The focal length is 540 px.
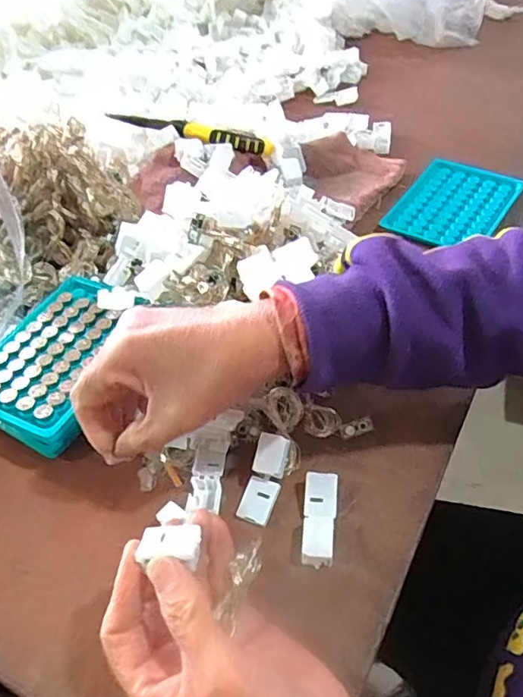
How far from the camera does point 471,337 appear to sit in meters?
0.290

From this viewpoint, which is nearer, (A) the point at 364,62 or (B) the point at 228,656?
(B) the point at 228,656

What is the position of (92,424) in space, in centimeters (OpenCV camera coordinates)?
(-9.3, 4.2, 30.2)

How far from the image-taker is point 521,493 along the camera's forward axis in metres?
1.131

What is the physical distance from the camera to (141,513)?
0.338m

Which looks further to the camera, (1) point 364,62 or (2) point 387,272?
(1) point 364,62

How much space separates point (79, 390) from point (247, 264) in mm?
156

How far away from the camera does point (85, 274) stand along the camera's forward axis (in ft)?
1.532

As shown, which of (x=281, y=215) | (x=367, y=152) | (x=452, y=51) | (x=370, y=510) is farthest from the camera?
(x=452, y=51)

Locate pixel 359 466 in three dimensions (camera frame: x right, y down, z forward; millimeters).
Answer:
(63, 76, 343)

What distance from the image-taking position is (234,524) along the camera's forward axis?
0.326 metres

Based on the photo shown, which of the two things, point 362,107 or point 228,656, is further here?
point 362,107

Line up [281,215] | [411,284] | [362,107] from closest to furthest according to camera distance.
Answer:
[411,284] → [281,215] → [362,107]

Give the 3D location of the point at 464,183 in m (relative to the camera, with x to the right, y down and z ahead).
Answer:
(0.205, -0.165, 0.547)

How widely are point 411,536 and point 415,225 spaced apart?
0.999 ft

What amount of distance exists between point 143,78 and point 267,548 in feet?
2.096

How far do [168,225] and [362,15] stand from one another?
58.3 cm

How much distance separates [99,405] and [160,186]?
0.273m

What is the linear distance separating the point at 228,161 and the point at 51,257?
186mm

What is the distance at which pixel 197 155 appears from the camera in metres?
0.517

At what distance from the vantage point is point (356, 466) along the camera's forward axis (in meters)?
0.343

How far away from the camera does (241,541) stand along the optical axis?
31.9cm

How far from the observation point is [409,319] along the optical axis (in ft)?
0.916
